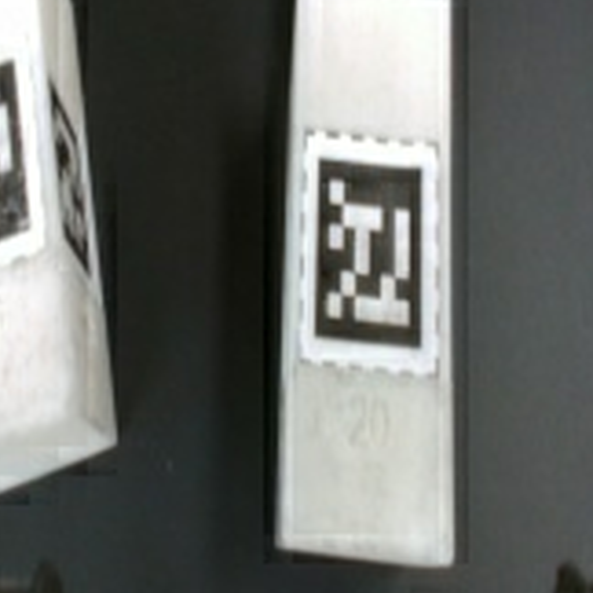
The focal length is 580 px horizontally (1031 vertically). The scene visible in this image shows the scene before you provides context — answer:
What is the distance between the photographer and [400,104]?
113 millimetres

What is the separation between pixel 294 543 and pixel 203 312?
0.047 meters

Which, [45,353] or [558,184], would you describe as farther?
[558,184]

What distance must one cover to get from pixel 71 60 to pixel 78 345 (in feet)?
0.151

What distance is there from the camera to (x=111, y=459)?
0.129 m

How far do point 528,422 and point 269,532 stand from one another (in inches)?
2.45

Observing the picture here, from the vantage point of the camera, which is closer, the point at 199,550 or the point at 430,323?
the point at 430,323

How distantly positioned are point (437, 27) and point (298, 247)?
3.7 centimetres

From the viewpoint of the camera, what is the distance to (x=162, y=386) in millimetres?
132

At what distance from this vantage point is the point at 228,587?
12.7 centimetres

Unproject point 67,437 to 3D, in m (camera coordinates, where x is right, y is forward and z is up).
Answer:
(-0.044, 0.110, -0.015)

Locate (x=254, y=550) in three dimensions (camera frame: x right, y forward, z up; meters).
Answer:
(-0.009, 0.128, -0.032)

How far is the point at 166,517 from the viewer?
0.128 metres

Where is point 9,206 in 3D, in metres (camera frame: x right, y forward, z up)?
(-0.053, 0.105, 0.009)

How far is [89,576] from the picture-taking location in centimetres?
12.5

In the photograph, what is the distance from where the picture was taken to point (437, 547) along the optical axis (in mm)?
101

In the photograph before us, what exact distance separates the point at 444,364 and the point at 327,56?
0.040 metres

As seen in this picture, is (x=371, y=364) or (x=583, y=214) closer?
(x=371, y=364)

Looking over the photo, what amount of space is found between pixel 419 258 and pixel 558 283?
0.052 meters

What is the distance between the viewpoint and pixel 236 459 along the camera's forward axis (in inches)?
5.16

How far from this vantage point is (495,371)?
0.139 meters
